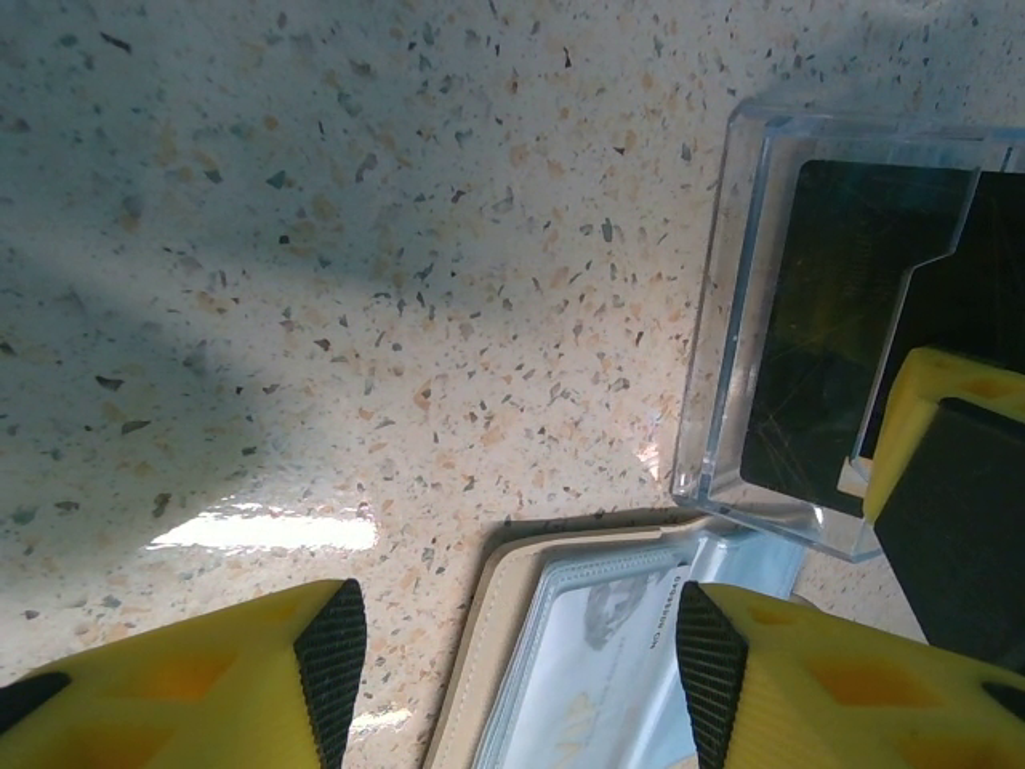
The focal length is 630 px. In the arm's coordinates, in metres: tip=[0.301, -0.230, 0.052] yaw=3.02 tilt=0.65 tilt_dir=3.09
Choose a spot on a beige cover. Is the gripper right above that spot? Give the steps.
Beige cover: pixel (510, 575)
Going straight down, the gripper lands at: (396, 488)
Offset right in the picture ≈ 0.024 m
Offset up in the picture ≈ -0.031 m
Picture right, in the arm's axes = (cos(yaw), sin(yaw)) = (cos(3.02), sin(3.02)) = (-0.993, 0.121)
Picture up, in the arm's axes = (-sin(yaw), cos(yaw)) = (-0.121, -0.993)
Move = offset right × picture right + offset up × picture up = 0.024 × (-0.993, 0.121) + (-0.031) × (-0.121, -0.993) = (-0.020, 0.034) m
Goal = tip + move = (0.301, -0.230) + (-0.020, 0.034) = (0.281, -0.196) m
Length of the move = √((-0.020)² + 0.034²) = 0.039 m
Lined up (within 0.02 m)? 0.039 ≥ 0.02, so no
